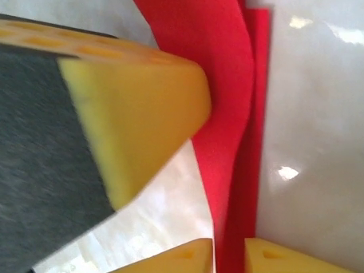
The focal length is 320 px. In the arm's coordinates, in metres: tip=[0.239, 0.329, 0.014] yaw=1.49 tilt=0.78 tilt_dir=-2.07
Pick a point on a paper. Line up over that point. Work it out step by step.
Paper: at (228, 139)
Going straight down, the gripper lands at: (230, 252)
Error right in the picture: about 0.000 m
Error up in the picture: about 0.034 m
Picture right, in the arm's axes = (cos(yaw), sin(yaw)) = (cos(1.49), sin(1.49)) = (0.081, 0.997)
Picture up, in the arm's axes = (-sin(yaw), cos(yaw)) = (-0.997, 0.081)
Move = error right * picture right + error up * picture up = 0.000 * (0.081, 0.997) + 0.034 * (-0.997, 0.081) = (-0.034, 0.003) m
Target = tip + move = (0.239, 0.329) + (-0.034, 0.003) = (0.205, 0.332) m
Distance to move = sqrt((-0.034)^2 + 0.003^2) = 0.034 m
Lined up already (within 0.02 m)? 0.034 >= 0.02, so no
